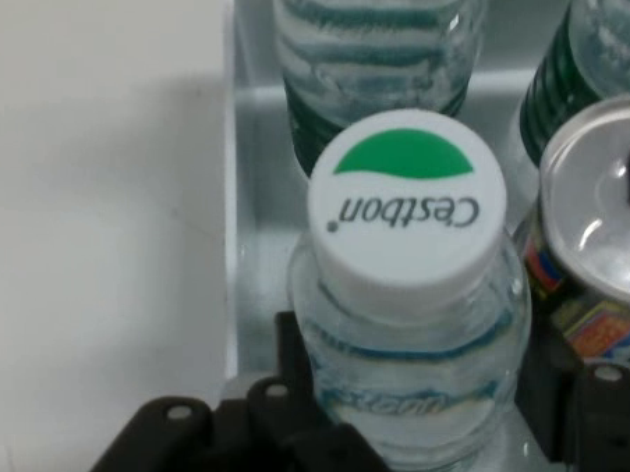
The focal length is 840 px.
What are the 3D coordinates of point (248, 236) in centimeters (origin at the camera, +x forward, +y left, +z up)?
(30.7, 2.4, 0.0)

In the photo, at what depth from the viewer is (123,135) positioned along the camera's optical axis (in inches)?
14.49

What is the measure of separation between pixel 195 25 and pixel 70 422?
0.18m

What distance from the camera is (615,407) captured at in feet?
0.44

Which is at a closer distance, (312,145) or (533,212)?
(533,212)

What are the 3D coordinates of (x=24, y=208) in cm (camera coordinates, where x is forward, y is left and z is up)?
(35.7, 12.4, 1.2)

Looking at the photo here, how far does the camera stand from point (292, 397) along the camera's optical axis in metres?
0.14

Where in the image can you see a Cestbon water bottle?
[404, 222]

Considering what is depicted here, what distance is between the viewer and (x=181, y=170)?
36.2cm

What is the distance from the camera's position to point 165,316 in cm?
33.9

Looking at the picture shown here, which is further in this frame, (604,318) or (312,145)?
(312,145)

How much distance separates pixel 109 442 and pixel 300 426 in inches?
8.33

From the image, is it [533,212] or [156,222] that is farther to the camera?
[156,222]

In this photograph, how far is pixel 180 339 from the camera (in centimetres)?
33.6

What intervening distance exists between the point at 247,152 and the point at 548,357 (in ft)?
0.58

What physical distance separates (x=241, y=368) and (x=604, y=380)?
13.6 centimetres

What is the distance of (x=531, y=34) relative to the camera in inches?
13.59

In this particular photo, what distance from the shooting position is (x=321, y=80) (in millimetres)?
239
